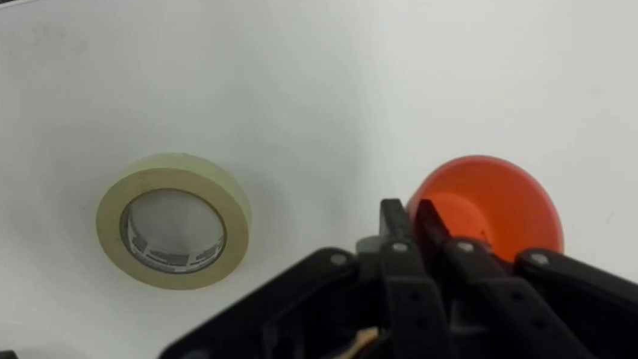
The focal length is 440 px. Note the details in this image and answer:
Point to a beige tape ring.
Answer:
[109,218]

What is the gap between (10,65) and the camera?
30.5cm

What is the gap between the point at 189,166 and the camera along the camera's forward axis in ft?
1.085

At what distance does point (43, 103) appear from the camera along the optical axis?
1.044 ft

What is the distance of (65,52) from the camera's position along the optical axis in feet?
0.991

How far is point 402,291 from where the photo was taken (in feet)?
0.328

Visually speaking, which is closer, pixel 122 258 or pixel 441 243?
pixel 441 243

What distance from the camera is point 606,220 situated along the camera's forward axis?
0.404 metres

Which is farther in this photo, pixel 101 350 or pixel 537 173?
pixel 101 350

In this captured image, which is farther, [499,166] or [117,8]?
[117,8]

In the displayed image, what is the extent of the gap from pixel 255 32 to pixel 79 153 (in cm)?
16.5

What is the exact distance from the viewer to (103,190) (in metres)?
0.356

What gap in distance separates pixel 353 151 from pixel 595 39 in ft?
0.638

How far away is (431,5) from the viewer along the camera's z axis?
11.84 inches

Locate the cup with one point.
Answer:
[517,207]

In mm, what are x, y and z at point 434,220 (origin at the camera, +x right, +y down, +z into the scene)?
(39, 14, 149)

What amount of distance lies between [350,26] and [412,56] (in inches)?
2.00

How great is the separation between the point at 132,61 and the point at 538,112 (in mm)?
306

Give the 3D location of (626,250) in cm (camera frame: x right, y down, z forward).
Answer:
(29.5, 6.8, 42.4)
